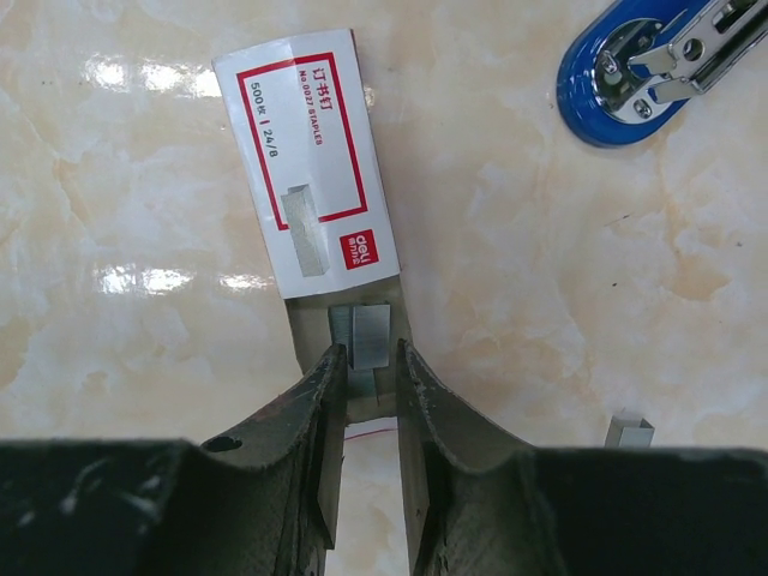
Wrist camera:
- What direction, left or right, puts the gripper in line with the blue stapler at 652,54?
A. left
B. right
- B
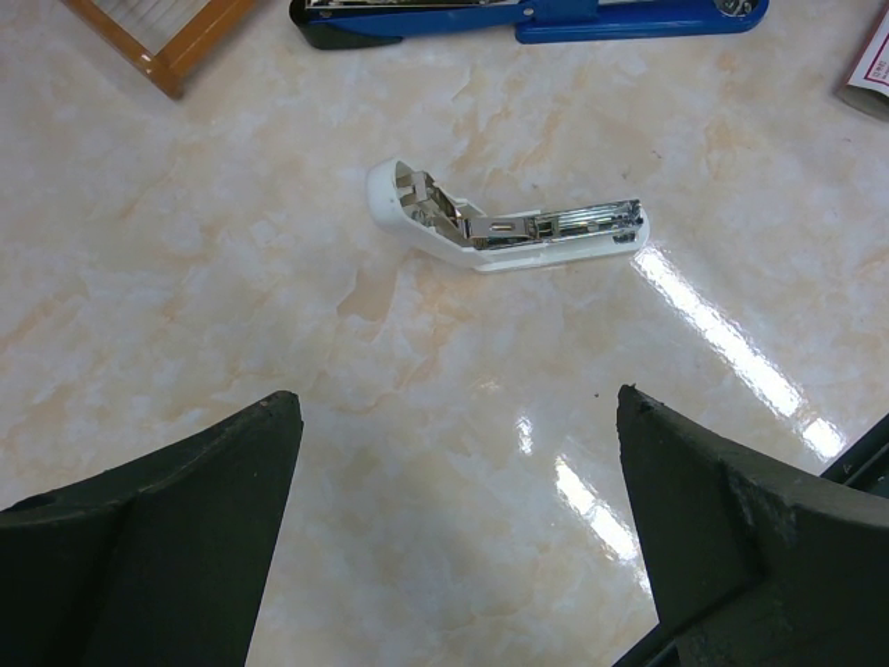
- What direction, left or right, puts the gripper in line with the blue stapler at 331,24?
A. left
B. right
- A
